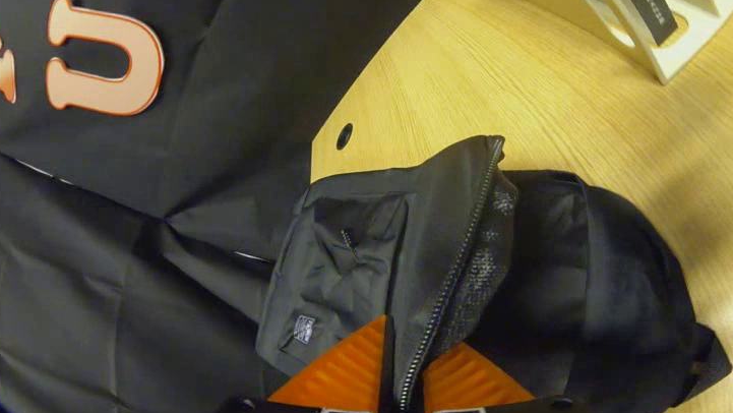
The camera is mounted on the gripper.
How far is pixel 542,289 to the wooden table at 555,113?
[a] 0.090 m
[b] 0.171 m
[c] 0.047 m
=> [b] 0.171 m
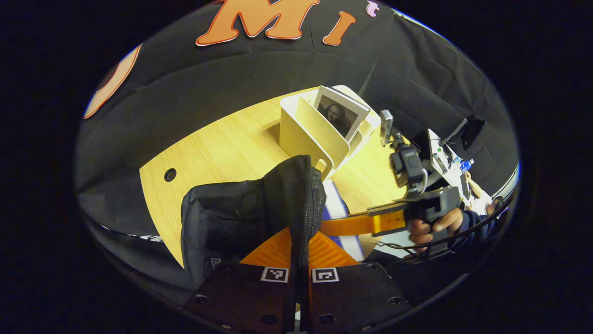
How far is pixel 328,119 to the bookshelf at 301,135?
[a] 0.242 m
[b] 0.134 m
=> [b] 0.134 m
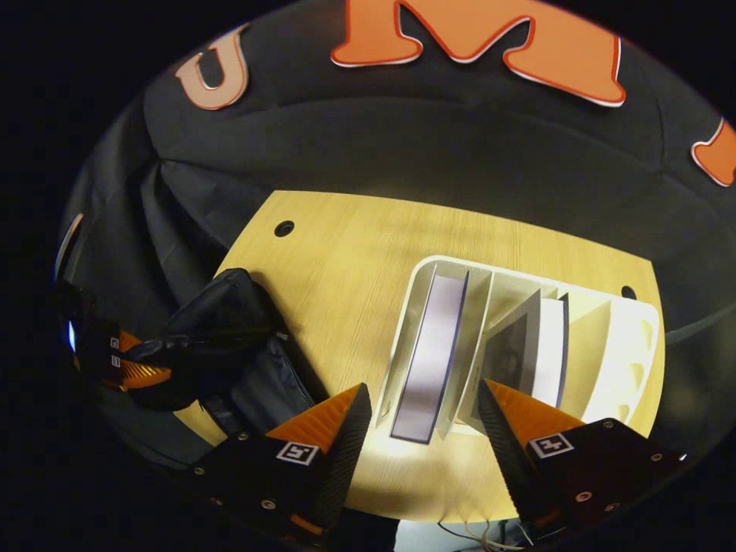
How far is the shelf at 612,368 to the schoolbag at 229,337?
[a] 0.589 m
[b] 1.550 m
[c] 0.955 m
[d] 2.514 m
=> [a] 0.589 m
